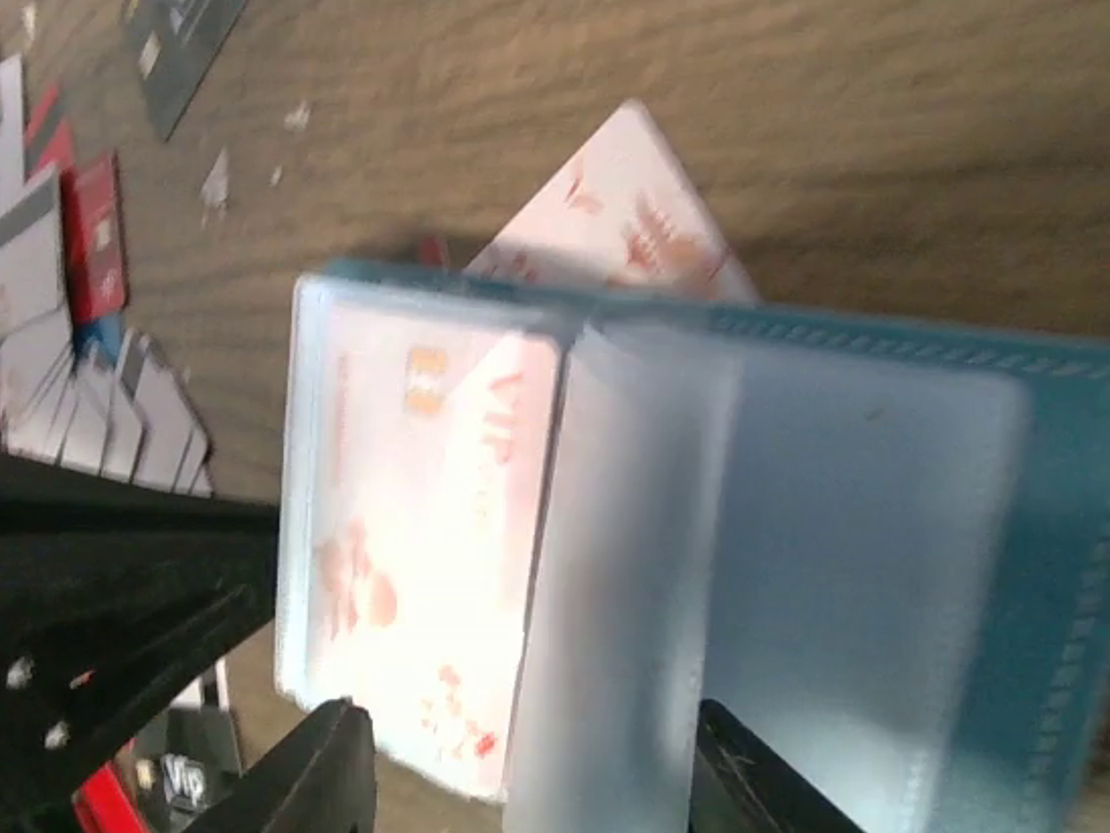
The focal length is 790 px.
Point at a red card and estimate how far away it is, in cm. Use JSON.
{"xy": [94, 230], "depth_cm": 28.1}
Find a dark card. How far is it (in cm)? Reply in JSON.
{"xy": [179, 17], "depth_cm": 23.2}
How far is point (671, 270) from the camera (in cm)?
13.1
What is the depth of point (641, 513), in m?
0.124
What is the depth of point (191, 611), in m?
0.187
